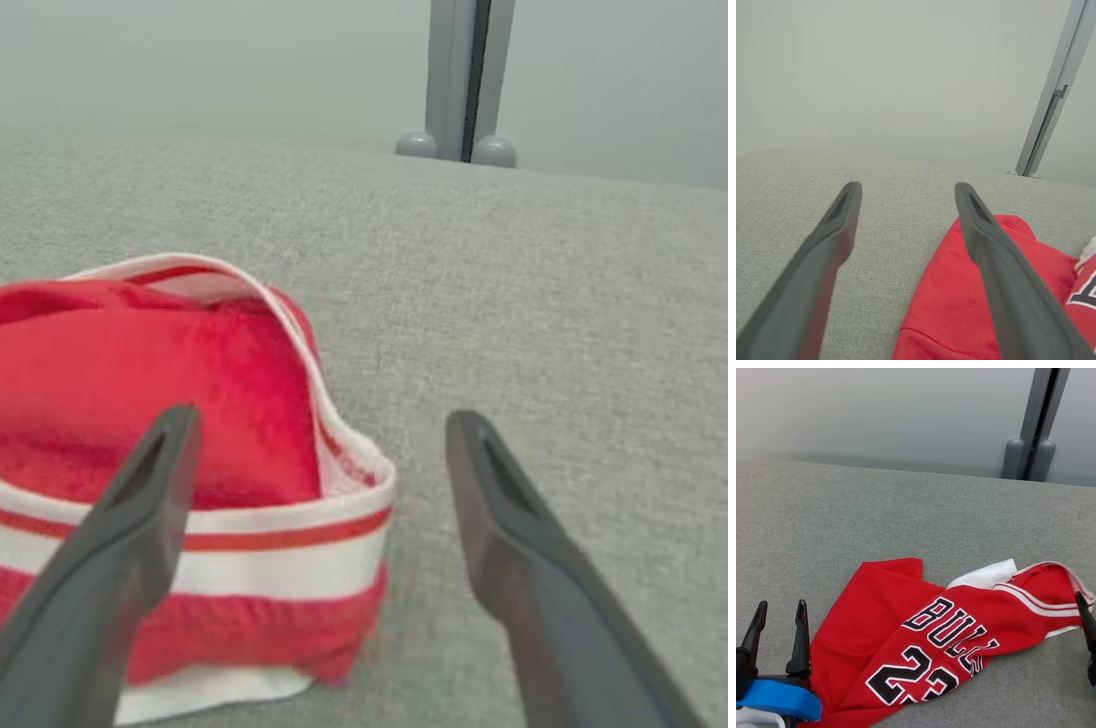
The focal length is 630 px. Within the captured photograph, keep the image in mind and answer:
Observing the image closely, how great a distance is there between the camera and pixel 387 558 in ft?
0.473

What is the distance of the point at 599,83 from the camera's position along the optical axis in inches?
20.32

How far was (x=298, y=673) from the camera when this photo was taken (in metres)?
0.124

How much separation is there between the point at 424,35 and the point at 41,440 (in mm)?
505

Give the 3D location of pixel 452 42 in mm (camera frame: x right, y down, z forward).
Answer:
(71, -264, 525)

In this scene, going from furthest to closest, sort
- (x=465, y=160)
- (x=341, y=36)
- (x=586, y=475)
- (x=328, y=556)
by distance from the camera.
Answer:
(x=465, y=160)
(x=341, y=36)
(x=586, y=475)
(x=328, y=556)

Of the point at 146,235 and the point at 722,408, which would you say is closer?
the point at 722,408

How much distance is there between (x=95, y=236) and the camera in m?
0.247

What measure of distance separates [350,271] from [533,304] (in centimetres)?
6.5

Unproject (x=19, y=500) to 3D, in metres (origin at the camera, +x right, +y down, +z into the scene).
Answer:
(-0.064, 0.025, 0.111)

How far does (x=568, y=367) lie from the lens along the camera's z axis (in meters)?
0.191

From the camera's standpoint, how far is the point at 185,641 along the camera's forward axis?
0.379 ft

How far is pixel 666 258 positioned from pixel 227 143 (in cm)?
21.9

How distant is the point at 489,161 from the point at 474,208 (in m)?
0.336

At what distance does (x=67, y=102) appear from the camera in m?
0.657

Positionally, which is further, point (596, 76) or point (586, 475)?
point (596, 76)

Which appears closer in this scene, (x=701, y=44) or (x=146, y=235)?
(x=146, y=235)

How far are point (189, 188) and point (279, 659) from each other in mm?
222

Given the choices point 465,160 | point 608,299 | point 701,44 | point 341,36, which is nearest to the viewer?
point 608,299

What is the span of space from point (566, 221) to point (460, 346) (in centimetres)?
9.9

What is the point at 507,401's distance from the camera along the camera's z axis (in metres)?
0.180

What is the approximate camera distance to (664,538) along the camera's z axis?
150mm

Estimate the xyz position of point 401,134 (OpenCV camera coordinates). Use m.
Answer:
(0.033, -0.211, 0.587)
